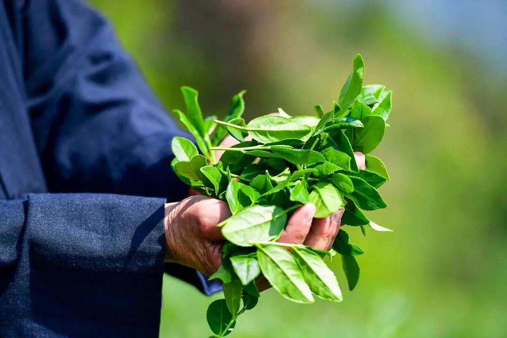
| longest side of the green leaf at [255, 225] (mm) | 60 |
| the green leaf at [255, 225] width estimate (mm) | 33 |
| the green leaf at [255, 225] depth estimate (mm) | 672 |
